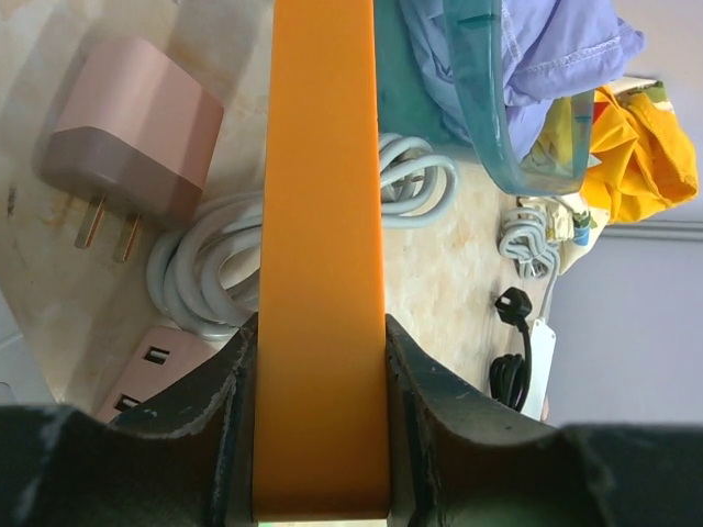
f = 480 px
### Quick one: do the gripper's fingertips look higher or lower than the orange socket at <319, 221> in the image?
lower

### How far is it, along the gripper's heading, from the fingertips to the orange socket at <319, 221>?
approximately 7 millimetres

